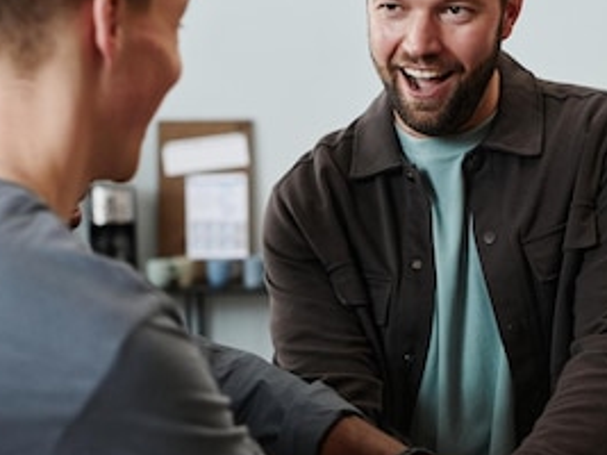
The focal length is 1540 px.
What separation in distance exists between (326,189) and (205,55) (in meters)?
4.30

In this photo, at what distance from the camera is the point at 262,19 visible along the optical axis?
6.15 meters

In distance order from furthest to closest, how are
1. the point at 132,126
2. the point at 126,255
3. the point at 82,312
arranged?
the point at 126,255 → the point at 132,126 → the point at 82,312

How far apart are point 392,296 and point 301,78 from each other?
430cm

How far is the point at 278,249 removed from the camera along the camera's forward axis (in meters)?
1.99

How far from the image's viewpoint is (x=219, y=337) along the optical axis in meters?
6.30

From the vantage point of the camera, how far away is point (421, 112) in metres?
1.87

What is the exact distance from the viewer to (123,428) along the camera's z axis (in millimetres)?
1028

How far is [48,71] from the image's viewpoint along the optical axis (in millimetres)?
1175

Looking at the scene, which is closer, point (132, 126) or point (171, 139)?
point (132, 126)

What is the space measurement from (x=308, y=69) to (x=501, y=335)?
4.35 meters

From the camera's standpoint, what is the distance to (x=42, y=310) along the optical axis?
1.02m

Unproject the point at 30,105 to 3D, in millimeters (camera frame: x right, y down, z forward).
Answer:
(-201, -90, 1177)

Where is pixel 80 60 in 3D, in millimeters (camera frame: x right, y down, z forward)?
(-164, -123, 1170)

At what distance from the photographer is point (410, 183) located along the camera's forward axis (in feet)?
6.30

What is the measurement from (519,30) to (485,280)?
4288mm

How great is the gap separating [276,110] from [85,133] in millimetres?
4998

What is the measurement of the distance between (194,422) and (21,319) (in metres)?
0.14

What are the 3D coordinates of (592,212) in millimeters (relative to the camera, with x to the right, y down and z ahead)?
(352, -19, 1866)

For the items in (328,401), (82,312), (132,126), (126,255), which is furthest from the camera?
(126,255)

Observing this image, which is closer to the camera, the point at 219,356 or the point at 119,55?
the point at 119,55

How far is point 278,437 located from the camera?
1721mm
